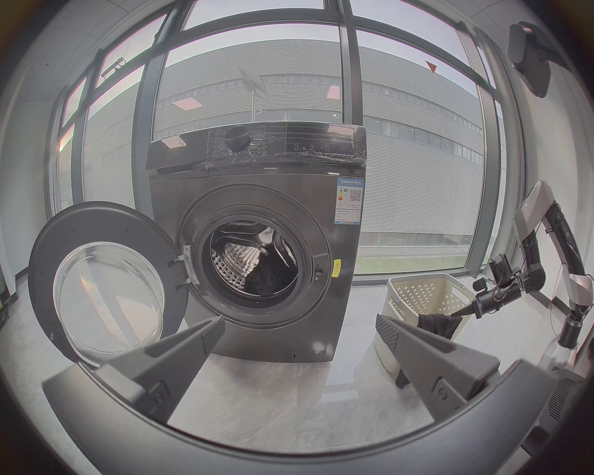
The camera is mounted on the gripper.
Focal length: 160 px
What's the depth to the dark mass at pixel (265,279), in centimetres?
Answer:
around 52.7cm
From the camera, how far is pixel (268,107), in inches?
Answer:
around 33.3in
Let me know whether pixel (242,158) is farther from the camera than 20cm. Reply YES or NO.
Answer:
YES
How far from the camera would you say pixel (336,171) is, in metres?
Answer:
around 0.341m
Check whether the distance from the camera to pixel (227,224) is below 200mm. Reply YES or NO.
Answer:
NO
